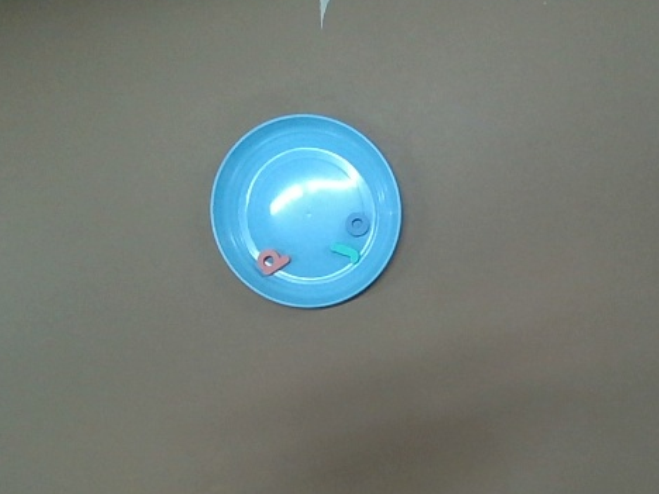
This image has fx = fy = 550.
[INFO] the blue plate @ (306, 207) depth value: 58.2 cm.
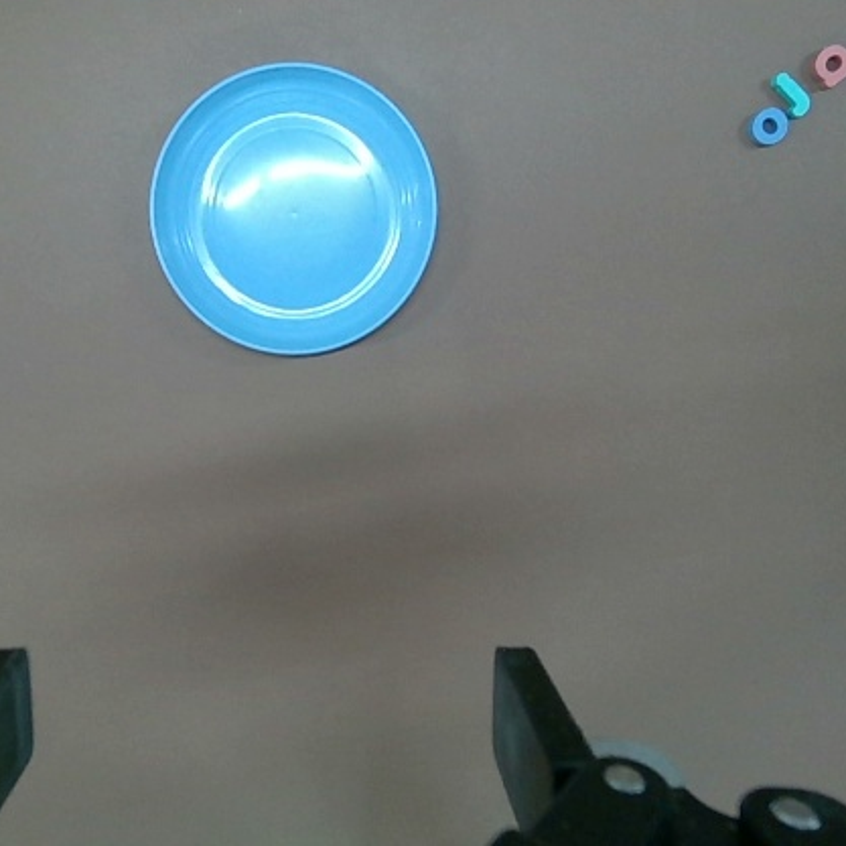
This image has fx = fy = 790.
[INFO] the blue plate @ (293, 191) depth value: 55.5 cm.
